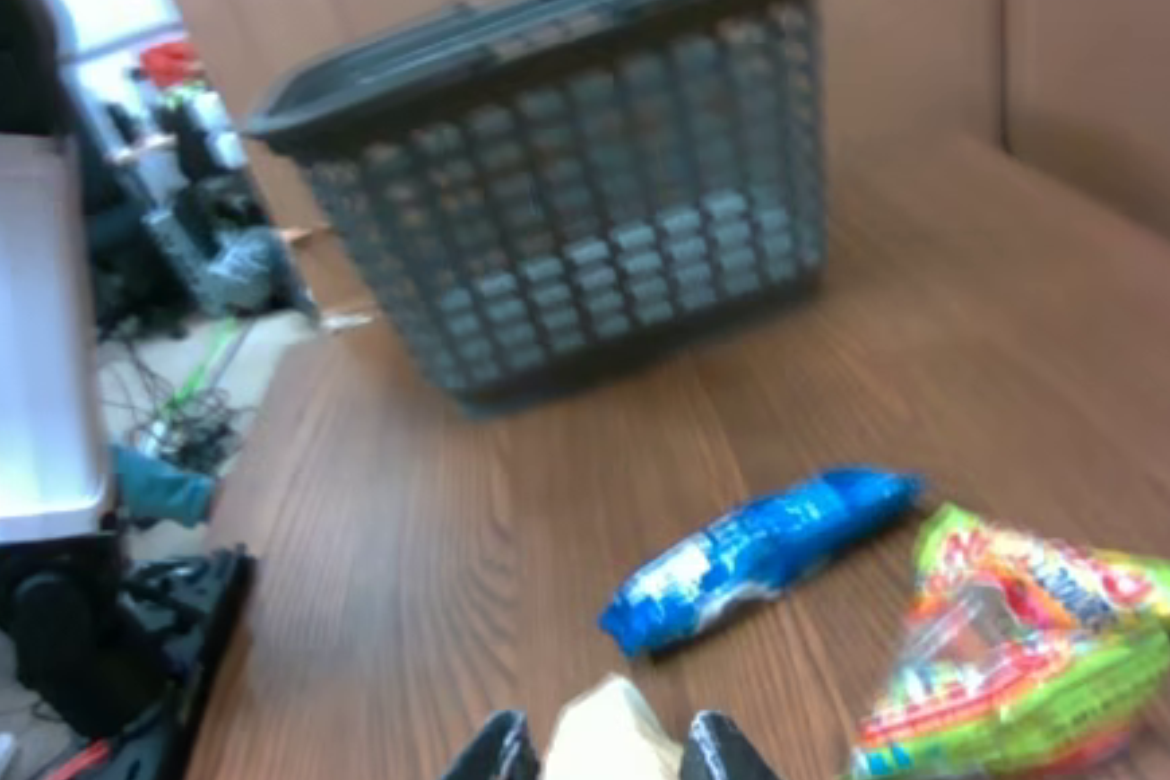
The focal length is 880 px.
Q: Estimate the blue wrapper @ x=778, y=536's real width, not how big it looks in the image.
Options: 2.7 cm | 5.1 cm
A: 5.1 cm
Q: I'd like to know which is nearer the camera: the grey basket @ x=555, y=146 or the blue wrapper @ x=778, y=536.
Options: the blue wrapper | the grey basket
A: the blue wrapper
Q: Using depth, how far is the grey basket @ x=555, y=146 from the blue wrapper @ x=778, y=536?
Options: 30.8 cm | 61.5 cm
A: 30.8 cm
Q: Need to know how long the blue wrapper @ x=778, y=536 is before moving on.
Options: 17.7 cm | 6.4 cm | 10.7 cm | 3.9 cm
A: 17.7 cm
